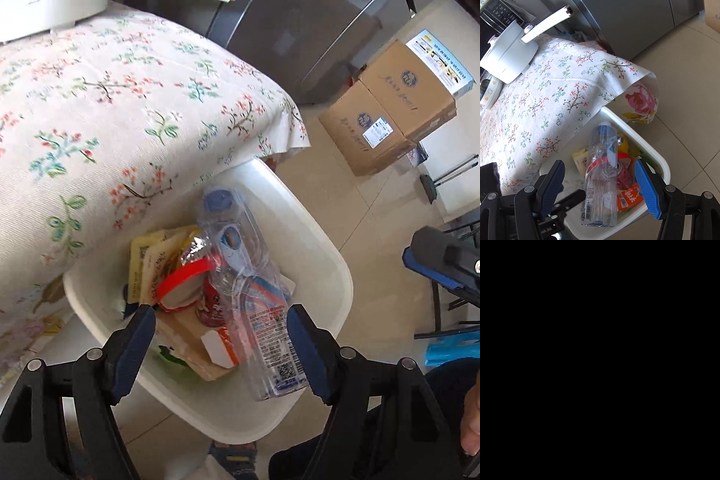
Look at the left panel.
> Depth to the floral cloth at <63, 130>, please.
roughly 10.8 cm
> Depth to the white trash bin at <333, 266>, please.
roughly 22.2 cm
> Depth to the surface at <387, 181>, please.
roughly 117.6 cm
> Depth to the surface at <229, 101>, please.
roughly 18.6 cm
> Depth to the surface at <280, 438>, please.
roughly 49.6 cm
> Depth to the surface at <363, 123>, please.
roughly 79.2 cm
